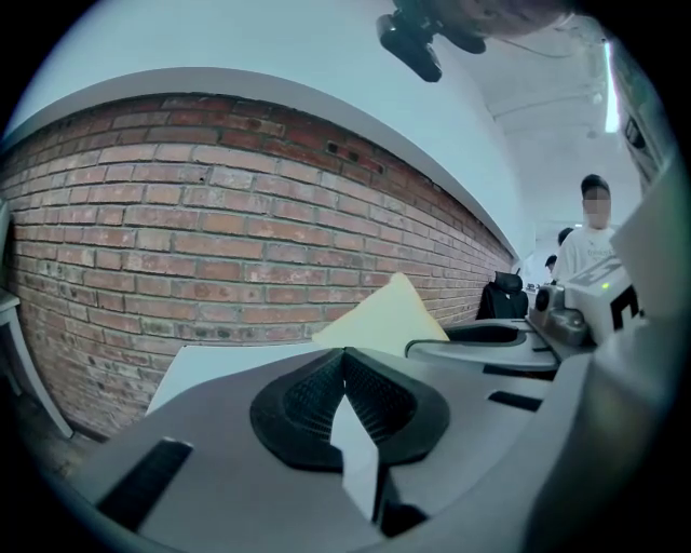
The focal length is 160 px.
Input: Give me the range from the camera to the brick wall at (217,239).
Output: roughly 33.0cm
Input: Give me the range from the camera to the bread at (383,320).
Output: roughly 13.2cm
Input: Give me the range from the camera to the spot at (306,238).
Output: roughly 43.6cm
